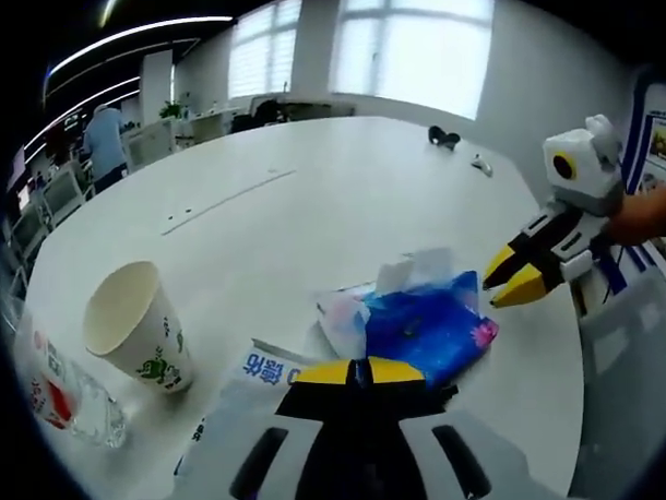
- How long would a straight line from the point at [371, 203] to the point at [253, 185] be in m? Roughly is fine. Leave out the unit.
= 0.22
- What's the z-distance of the point at [198, 419] from the camera in m? Roughly is fine. Leave out the unit.
= 0.11
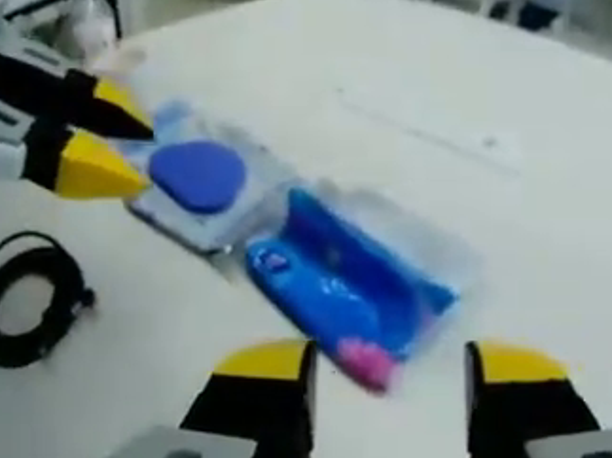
- How long would a straight line from the point at [427, 415] to the point at [101, 27] be in m? Roughly is fine. Leave out the unit.
= 0.51
- What's the z-distance of the point at [497, 2] from the camera in m? Roughly is fine. Leave out the unit.
= 1.99
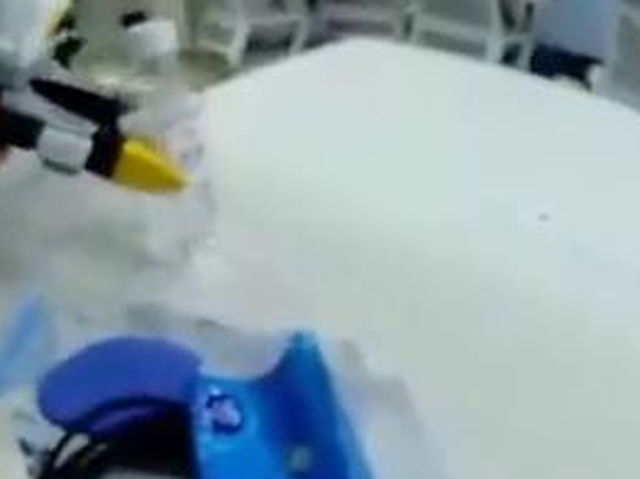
- How long would a straight line from the point at [69, 270] to the point at [477, 15] be in m? Roughly is fine. Leave out the unit.
= 2.41
- What's the z-distance of the point at [477, 15] from the camera in m? Roughly is fine. Leave out the unit.
= 2.27
